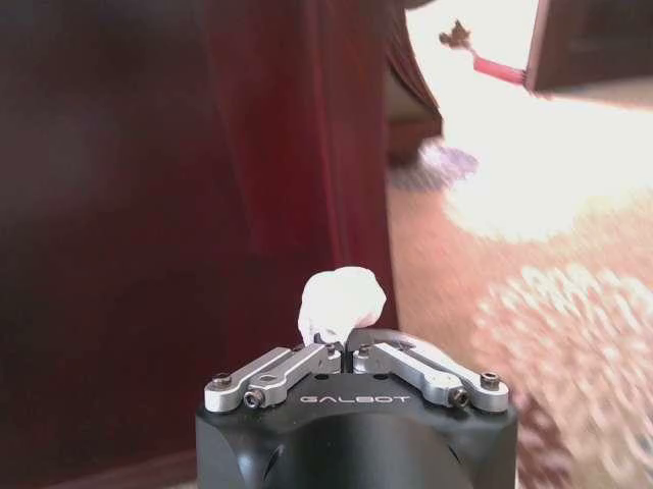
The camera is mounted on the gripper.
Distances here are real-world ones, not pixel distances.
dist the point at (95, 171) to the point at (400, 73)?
Close to 887 millimetres.
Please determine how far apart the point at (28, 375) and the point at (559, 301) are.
approx 1002 millimetres
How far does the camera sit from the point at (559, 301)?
Depth: 807 millimetres.
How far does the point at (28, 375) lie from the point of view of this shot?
Around 677 millimetres.
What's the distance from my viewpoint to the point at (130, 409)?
Somewhere near 608 millimetres.
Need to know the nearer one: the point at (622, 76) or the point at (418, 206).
The point at (418, 206) sits closer.
